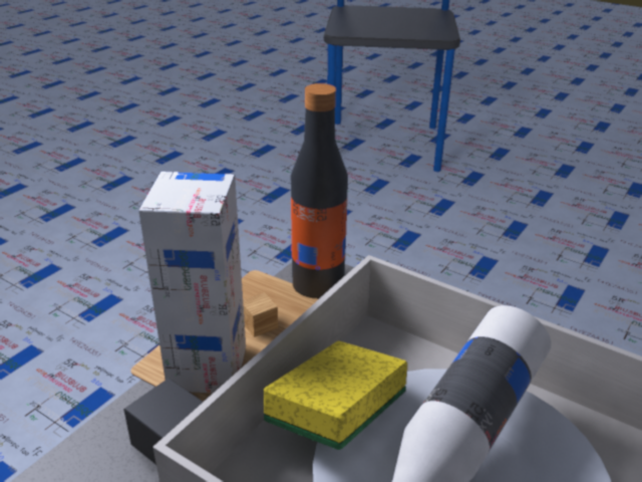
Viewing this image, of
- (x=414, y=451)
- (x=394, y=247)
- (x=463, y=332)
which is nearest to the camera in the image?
(x=414, y=451)

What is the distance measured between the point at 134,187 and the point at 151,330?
76.4cm

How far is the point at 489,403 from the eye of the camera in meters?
0.510

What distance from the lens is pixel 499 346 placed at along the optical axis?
0.541 meters

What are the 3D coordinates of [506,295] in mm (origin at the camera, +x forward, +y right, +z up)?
(1783, 486, -144)

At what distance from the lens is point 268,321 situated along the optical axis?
0.699 meters

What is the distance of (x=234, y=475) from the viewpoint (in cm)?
55.1

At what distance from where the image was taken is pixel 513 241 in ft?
6.583

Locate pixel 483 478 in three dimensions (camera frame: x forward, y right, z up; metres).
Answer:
(0.546, 0.130, -0.191)

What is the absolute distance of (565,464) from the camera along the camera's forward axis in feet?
1.801

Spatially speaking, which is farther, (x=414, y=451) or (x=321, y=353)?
(x=321, y=353)

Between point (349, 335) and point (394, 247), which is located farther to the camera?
point (394, 247)

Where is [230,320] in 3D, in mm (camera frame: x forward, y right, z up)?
(589, -79, -69)

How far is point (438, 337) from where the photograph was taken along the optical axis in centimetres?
68.2

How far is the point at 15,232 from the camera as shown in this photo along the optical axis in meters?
2.021

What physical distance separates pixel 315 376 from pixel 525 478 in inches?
7.37

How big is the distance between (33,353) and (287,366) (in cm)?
116.9

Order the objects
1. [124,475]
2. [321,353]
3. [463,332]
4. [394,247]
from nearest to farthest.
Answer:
1. [124,475]
2. [321,353]
3. [463,332]
4. [394,247]

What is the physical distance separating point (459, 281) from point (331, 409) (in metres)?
1.371

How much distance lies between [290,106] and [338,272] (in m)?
2.229

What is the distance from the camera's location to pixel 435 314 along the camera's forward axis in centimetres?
67.1

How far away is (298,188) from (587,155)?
6.893ft

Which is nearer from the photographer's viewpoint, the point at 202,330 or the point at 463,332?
the point at 202,330
